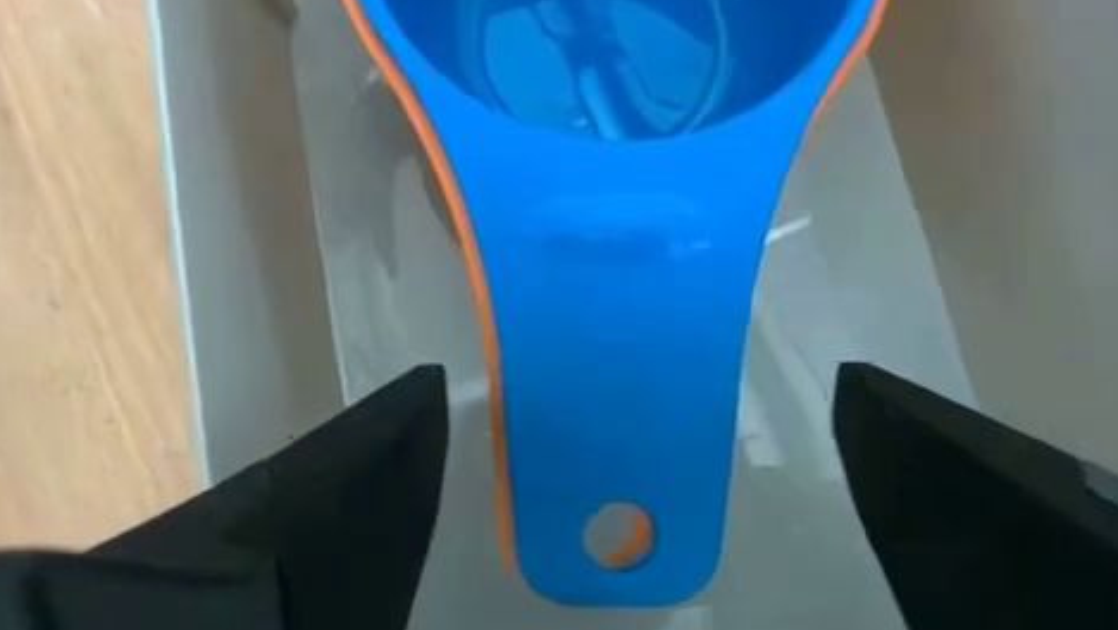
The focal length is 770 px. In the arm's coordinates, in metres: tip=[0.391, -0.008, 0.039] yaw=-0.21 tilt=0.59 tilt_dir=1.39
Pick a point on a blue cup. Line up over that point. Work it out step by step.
Blue cup: at (620, 187)
Spot straight below the gripper: (639, 393)
Offset right in the picture ≈ -0.004 m
Offset up in the picture ≈ 0.021 m
Picture right, in the arm's axes = (cos(yaw), sin(yaw)) = (cos(-0.21), sin(-0.21)) = (0.978, -0.208)
Picture up, in the arm's axes = (-sin(yaw), cos(yaw)) = (0.208, 0.978)
Move = offset right · picture right + offset up · picture up = -0.004 · (0.978, -0.208) + 0.021 · (0.208, 0.978) = (0.000, 0.021) m
Goal = tip + move = (0.391, -0.008) + (0.000, 0.021) = (0.391, 0.013) m
Distance to move = √(0.000² + 0.021²) = 0.021 m
Lined up already (within 0.02 m)? 0.021 ≥ 0.02, so no
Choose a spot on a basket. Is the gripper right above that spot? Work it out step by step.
Basket: at (230, 187)
Spot straight below the gripper: (639, 393)
Offset right in the picture ≈ -0.062 m
Offset up in the picture ≈ 0.031 m
Picture right, in the arm's axes = (cos(yaw), sin(yaw)) = (cos(-0.21), sin(-0.21)) = (0.978, -0.208)
Picture up, in the arm's axes = (-sin(yaw), cos(yaw)) = (0.208, 0.978)
Move = offset right · picture right + offset up · picture up = -0.062 · (0.978, -0.208) + 0.031 · (0.208, 0.978) = (-0.054, 0.043) m
Goal = tip + move = (0.391, -0.008) + (-0.054, 0.043) = (0.337, 0.035) m
Distance to move = √((-0.054)² + 0.043²) = 0.069 m
Lined up (within 0.02 m)? 0.069 ≥ 0.02, so no
